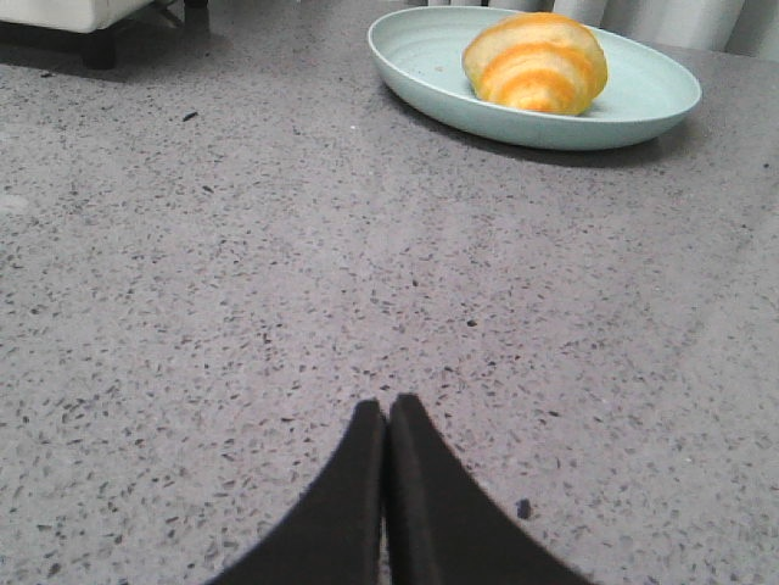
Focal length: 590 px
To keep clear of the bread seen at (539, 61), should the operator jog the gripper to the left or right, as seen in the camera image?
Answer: left
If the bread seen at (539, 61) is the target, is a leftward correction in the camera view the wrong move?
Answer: yes
